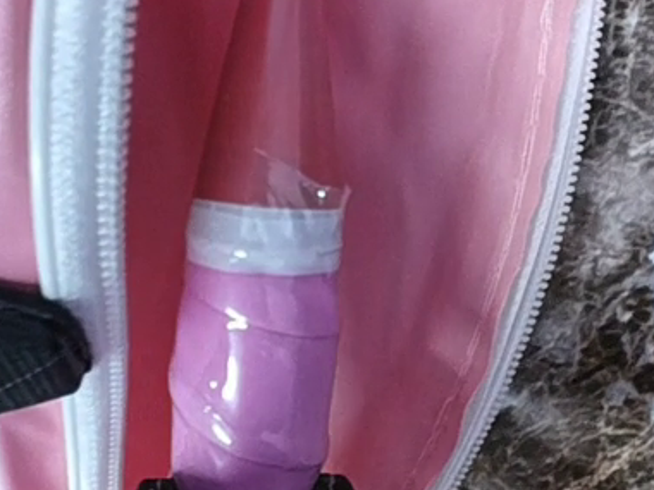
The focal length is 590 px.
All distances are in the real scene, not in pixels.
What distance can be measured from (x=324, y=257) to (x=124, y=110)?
0.03 m

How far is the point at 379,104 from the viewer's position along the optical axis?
0.364 feet

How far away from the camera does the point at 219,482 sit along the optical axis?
0.266ft

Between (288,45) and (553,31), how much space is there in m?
0.05

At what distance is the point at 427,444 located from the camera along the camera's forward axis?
0.12 m

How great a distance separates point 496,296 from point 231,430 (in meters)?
0.06

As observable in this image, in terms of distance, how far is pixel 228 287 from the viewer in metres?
0.08

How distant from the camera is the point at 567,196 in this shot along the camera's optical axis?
0.322 ft

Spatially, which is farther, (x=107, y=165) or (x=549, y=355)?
(x=549, y=355)

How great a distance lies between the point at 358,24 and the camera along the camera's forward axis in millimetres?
109

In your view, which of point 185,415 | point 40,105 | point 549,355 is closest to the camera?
point 40,105

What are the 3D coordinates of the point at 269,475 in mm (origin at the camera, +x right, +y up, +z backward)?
(-8, -34, -81)

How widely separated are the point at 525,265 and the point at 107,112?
77 millimetres

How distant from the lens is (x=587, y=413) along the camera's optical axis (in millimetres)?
102

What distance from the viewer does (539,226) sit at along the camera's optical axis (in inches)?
3.96

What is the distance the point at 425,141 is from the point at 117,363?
68 millimetres

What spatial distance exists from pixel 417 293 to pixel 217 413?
0.05m

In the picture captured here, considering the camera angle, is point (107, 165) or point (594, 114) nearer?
point (107, 165)

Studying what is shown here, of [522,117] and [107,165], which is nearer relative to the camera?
[107,165]

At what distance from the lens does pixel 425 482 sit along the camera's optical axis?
118 millimetres

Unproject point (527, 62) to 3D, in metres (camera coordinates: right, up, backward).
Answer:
(0.036, 0.031, -0.098)

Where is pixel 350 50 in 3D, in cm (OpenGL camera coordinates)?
(0.5, 3.7, -11.0)

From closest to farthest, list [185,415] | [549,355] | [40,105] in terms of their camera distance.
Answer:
[40,105], [185,415], [549,355]
